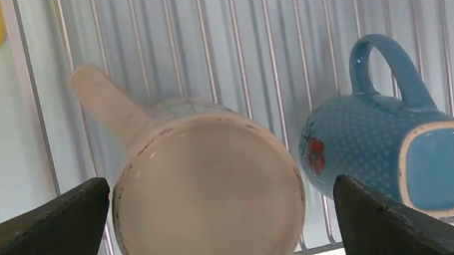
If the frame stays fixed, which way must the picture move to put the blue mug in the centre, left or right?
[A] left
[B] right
[A] left

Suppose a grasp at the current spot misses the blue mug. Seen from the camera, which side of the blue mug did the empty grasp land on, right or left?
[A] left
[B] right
[A] left

